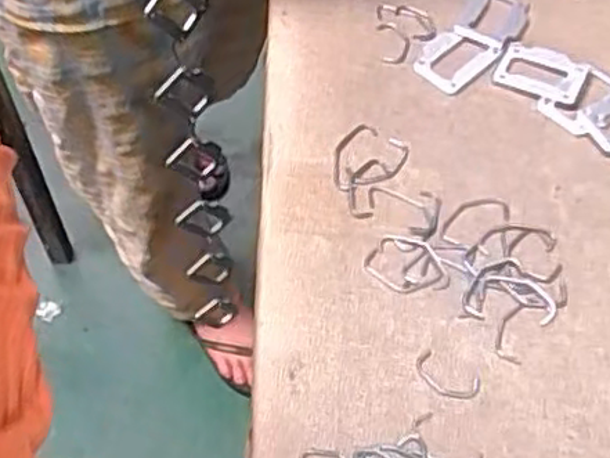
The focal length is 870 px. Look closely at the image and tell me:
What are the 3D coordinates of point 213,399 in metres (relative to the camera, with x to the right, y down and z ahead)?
(-0.136, 0.248, 1.304)

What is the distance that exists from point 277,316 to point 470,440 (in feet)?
0.353

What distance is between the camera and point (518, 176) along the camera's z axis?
490mm

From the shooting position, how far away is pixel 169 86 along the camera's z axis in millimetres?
621

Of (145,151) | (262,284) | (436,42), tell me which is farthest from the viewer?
(145,151)

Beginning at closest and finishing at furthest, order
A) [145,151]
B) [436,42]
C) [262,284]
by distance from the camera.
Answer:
[262,284] → [436,42] → [145,151]

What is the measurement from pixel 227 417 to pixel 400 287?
0.891m

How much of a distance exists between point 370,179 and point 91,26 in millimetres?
315

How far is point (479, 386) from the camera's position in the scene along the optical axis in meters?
0.428

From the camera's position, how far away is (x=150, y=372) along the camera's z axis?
4.346 ft

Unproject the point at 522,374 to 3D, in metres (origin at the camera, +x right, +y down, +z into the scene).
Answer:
(0.104, 0.069, 0.433)

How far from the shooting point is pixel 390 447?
409 mm

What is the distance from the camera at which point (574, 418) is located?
42.0 cm

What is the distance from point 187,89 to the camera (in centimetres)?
62.8

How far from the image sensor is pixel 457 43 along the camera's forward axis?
0.541 meters

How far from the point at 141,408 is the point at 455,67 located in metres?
0.930

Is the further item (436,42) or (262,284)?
(436,42)

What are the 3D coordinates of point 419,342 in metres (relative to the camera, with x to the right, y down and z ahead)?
(0.056, 0.055, 0.439)

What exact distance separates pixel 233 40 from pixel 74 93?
0.233m

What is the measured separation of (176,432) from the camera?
4.274 ft

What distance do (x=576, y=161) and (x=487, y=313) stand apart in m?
0.114
